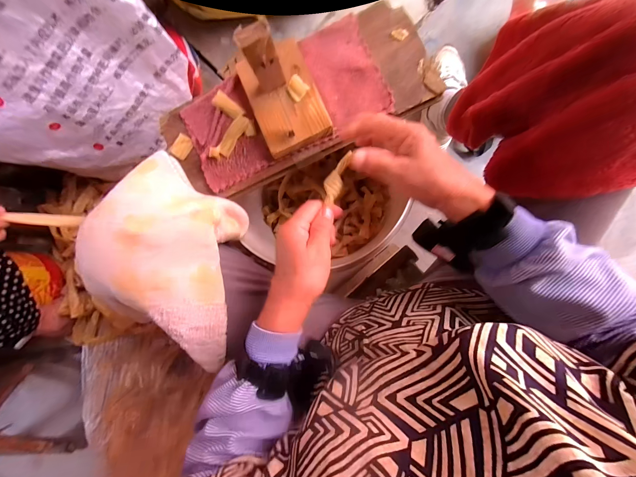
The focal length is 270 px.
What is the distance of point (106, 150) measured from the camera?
0.53 m

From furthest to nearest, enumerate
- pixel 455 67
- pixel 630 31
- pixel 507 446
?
pixel 455 67 > pixel 630 31 > pixel 507 446

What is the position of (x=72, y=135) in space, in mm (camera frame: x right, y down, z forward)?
(-436, -182, 475)

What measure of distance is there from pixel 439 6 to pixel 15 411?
1.50m

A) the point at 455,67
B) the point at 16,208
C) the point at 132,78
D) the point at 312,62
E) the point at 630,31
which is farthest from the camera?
the point at 16,208

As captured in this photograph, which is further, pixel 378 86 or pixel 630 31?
pixel 378 86

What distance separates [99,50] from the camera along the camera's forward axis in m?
0.43

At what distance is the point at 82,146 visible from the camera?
1.638ft

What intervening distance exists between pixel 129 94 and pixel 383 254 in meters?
0.61

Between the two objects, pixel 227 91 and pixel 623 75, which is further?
pixel 227 91

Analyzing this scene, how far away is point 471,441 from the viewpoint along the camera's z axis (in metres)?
0.17

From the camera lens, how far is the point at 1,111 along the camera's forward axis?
395 mm

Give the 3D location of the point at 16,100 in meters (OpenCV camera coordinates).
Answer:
(-0.452, -0.207, 0.401)

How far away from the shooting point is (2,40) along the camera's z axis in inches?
14.17

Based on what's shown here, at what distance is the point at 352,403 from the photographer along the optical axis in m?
0.23

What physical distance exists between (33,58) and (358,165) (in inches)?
19.72

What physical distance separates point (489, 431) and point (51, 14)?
0.67m

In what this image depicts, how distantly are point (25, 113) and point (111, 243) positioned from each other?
347 mm

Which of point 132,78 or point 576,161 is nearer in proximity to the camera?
point 576,161

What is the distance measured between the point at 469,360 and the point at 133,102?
2.110 feet

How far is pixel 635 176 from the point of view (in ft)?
0.82

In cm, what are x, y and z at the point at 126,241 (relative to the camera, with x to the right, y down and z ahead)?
(-19.5, 0.3, 27.3)

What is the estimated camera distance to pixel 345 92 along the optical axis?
14.46 inches
